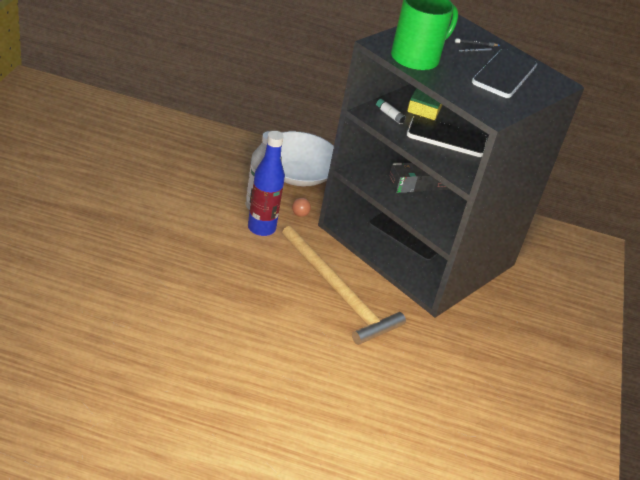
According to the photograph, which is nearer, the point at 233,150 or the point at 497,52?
the point at 497,52

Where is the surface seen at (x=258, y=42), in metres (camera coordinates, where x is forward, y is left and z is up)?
(3.931, 0.258, 0.828)

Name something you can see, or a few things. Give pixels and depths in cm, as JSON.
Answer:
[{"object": "battery", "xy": [390, 111], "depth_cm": 177.5}]

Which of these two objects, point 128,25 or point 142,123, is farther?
point 128,25

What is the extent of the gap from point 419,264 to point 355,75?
0.421 m

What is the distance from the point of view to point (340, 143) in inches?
72.11

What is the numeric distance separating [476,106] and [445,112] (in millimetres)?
243

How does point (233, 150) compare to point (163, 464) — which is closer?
point (163, 464)

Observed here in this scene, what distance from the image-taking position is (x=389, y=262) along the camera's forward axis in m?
1.905

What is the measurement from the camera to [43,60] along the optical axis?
11.728 ft

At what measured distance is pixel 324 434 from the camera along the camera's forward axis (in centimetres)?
157.0

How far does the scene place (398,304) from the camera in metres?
1.835

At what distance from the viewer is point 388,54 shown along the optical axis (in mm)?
1677

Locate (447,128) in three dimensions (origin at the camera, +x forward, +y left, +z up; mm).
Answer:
(1773, -241, 211)

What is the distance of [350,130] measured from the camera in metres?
1.830

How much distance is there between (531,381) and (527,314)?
0.179 meters

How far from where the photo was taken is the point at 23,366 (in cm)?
157.9

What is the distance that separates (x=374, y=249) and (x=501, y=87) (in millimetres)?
458
